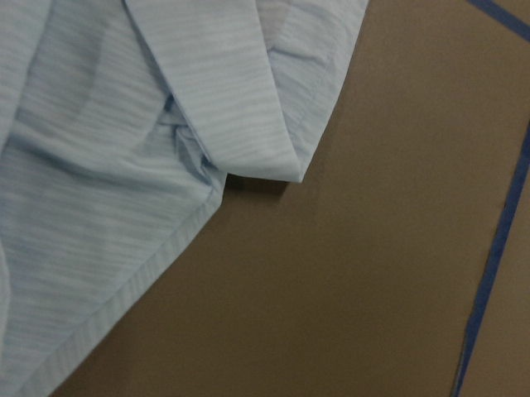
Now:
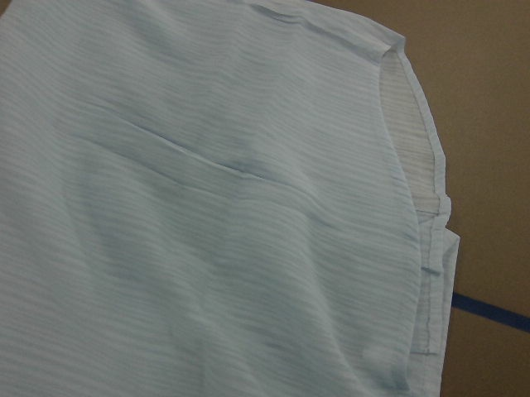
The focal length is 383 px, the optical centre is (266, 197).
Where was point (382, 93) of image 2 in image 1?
out of view
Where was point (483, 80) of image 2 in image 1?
out of view
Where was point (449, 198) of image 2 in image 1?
out of view
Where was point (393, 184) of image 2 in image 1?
out of view
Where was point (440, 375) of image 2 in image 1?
[363, 11]
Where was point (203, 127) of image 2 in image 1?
out of view
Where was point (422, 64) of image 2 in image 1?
out of view
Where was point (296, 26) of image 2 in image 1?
out of view
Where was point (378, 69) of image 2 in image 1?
out of view
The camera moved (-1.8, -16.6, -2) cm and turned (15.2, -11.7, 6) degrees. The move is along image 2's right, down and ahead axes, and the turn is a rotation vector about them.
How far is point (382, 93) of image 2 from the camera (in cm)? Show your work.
Same point in image 1: out of view, so can't triangulate
Estimated depth ≈ 30.6 cm
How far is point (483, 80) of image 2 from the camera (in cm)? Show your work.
Same point in image 1: out of view, so can't triangulate
Estimated depth ≈ 31.5 cm
